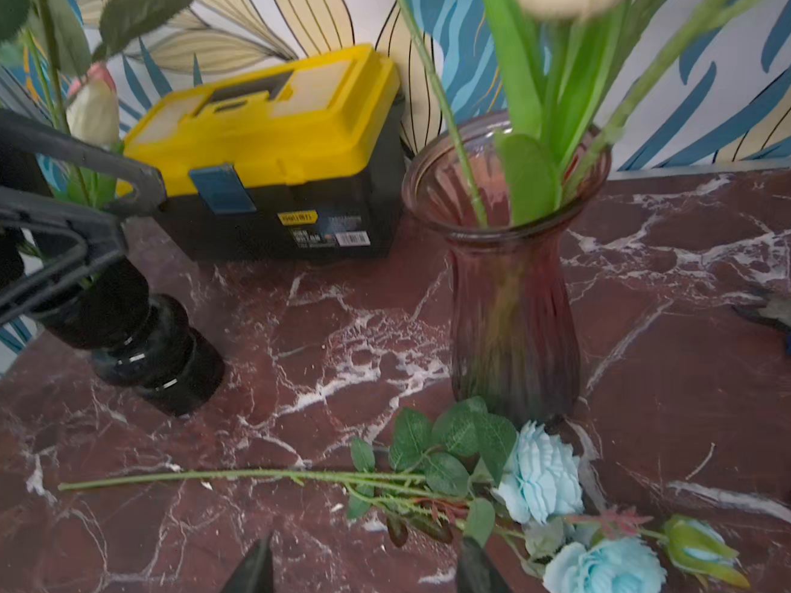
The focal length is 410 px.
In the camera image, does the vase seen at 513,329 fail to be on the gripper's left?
yes
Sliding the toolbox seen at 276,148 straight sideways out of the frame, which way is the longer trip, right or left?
right
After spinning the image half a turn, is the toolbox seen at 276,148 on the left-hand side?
no
